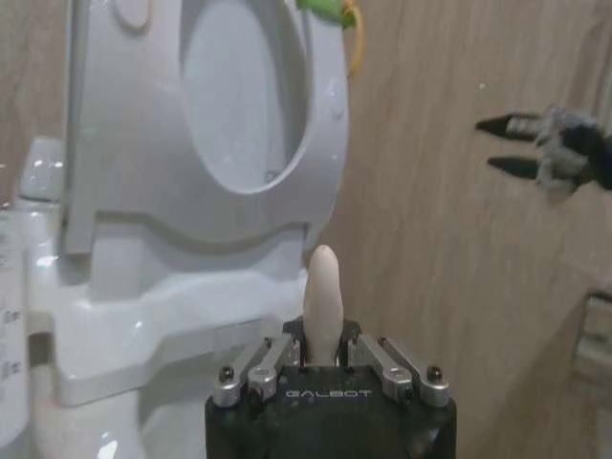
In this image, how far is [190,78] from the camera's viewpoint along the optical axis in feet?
1.389

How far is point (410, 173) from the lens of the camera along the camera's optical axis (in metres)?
0.747

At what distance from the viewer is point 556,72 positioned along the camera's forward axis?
0.560 m

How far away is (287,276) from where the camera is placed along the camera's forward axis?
0.546 metres

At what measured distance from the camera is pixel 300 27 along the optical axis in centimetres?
46.0

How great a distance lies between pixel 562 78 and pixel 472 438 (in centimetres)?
56.2

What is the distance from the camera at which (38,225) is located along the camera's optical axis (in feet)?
1.212

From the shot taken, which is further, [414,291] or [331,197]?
[414,291]

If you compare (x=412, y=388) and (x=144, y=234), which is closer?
(x=412, y=388)

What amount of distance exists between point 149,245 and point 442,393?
36.4cm

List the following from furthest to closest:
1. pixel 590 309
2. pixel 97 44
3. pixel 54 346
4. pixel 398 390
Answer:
pixel 590 309 → pixel 54 346 → pixel 97 44 → pixel 398 390

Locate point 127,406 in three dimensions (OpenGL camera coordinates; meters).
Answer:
(-0.194, -0.139, -0.328)

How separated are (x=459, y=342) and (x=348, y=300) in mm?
303

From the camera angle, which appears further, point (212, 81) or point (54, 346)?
point (212, 81)

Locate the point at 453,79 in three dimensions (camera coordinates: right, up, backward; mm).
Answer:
(318, 255, -676)

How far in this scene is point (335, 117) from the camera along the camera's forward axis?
1.596 ft

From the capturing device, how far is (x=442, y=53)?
2.259 ft

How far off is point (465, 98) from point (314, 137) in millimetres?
399

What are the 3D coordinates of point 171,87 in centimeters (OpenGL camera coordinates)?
(-14.3, 11.5, -32.1)

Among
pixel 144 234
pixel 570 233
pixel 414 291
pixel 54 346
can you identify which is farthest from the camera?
pixel 414 291

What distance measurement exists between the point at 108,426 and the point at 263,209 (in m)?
0.262

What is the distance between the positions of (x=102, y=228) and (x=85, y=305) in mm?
70

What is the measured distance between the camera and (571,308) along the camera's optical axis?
0.539 meters
